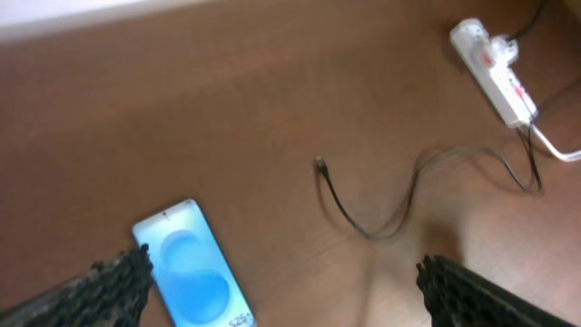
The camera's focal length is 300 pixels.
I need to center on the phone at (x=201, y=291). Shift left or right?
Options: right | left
left
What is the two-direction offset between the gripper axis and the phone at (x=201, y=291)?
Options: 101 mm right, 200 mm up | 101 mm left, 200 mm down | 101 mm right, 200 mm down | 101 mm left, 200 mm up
101 mm left, 200 mm down
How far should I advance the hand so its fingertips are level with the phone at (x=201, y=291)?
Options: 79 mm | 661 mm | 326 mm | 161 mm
161 mm
